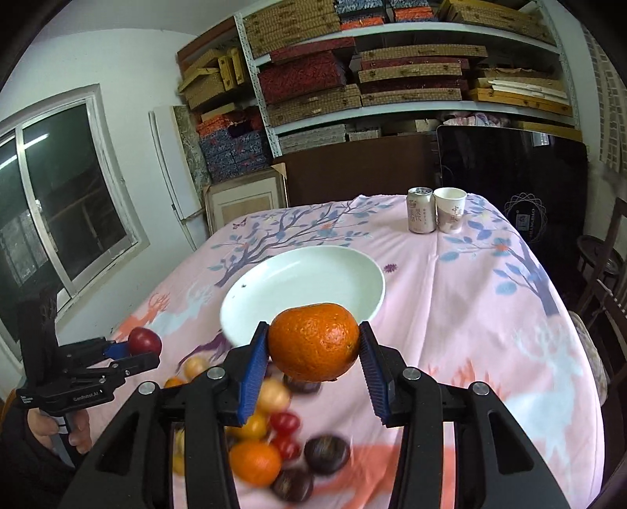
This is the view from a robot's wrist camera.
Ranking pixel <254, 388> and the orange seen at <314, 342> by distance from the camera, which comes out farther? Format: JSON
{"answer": "orange seen at <314, 342>"}
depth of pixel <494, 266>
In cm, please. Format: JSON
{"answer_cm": 31.7}
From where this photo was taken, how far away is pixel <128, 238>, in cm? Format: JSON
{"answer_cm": 117.4}
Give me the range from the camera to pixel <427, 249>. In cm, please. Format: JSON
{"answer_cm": 43.2}
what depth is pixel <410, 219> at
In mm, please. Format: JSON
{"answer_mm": 492}
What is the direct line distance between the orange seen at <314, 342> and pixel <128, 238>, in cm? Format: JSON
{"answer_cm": 159.9}
